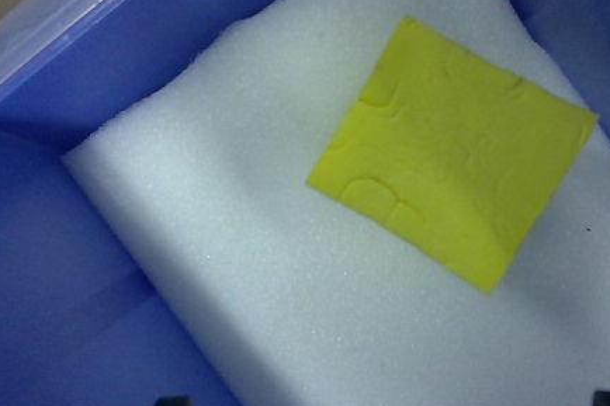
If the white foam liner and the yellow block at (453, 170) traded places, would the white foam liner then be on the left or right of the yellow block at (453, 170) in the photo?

Right.

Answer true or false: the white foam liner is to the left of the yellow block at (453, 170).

True.

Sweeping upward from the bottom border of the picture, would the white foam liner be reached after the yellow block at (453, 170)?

No.

